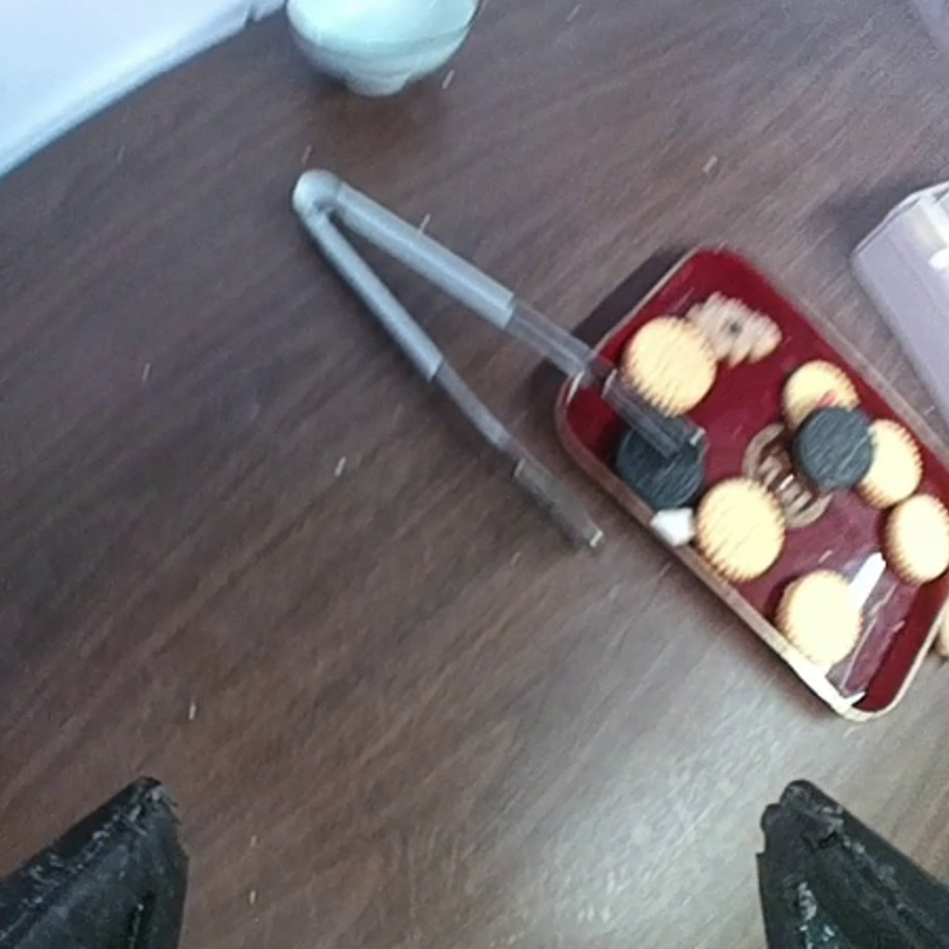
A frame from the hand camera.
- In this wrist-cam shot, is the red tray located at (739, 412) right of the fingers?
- yes
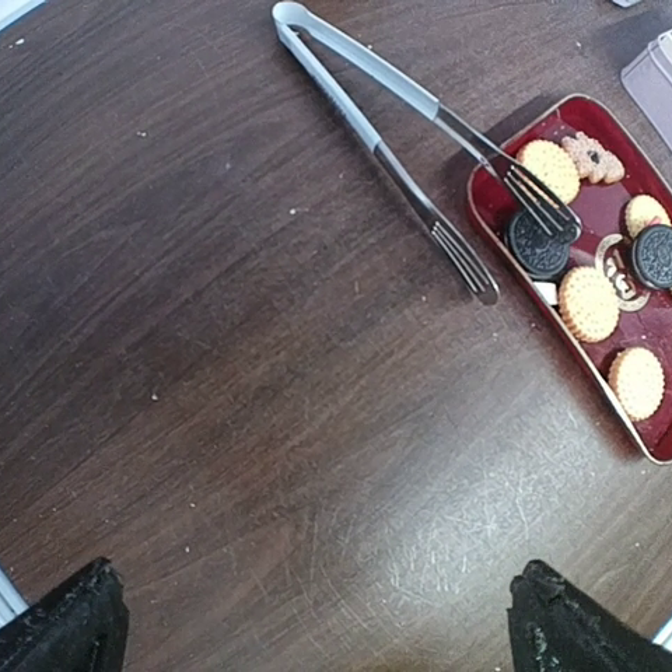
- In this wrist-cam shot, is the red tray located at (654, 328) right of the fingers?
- yes
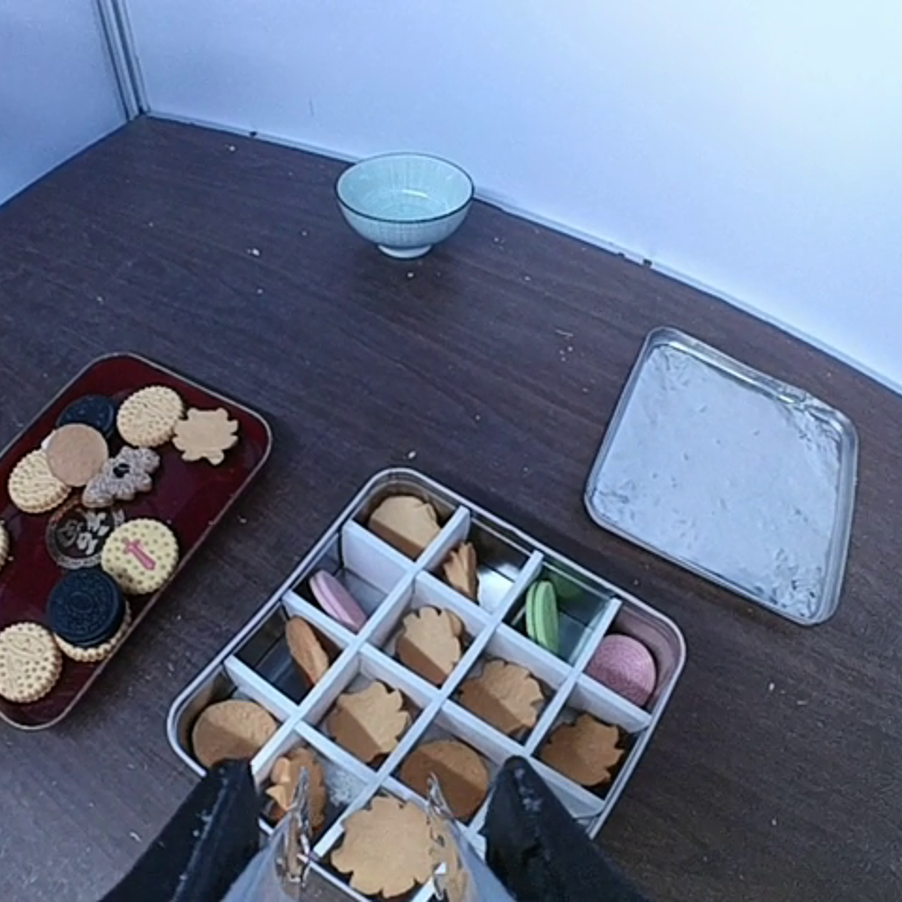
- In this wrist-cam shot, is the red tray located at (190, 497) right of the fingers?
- no
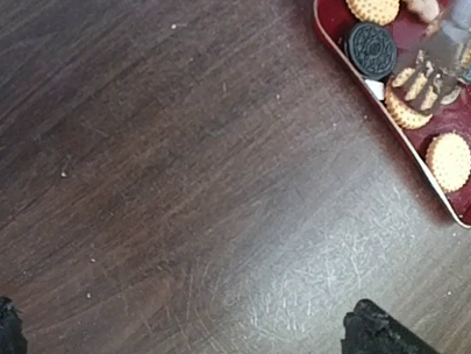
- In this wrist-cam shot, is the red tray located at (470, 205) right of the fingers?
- yes
